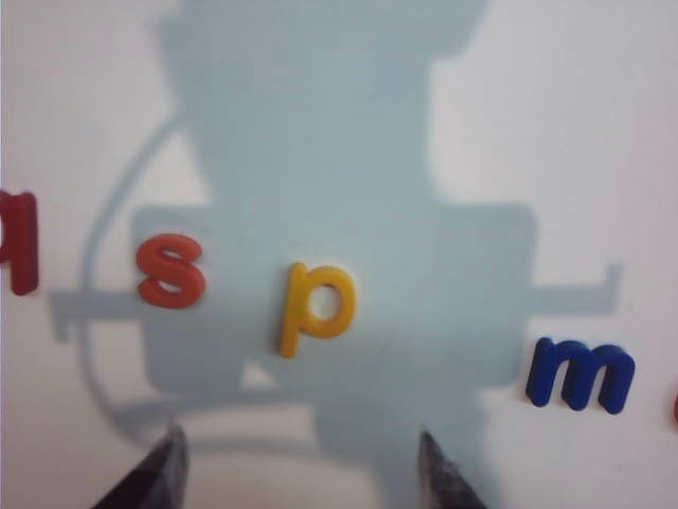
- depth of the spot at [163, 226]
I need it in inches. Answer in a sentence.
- The spot at [163, 226] lies at roughly 6.0 inches from the camera.
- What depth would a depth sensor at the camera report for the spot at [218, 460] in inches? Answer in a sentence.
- In camera coordinates, the spot at [218, 460] has a depth of 6.8 inches.
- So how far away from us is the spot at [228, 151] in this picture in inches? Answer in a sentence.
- The camera sees the spot at [228, 151] at a depth of 5.8 inches.
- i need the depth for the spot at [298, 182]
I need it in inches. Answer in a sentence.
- From the lens, the spot at [298, 182] is about 5.9 inches away.
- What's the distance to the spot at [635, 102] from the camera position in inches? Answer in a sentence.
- The spot at [635, 102] lies at roughly 5.8 inches from the camera.
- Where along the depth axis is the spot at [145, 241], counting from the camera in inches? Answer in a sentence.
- From the look of it, the spot at [145, 241] is 5.9 inches from the camera.
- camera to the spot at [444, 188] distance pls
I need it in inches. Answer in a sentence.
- The z-distance from the camera to the spot at [444, 188] is 6.0 inches.
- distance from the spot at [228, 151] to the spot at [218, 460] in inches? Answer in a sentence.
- Between the spot at [228, 151] and the spot at [218, 460], the distance is 4.3 inches.
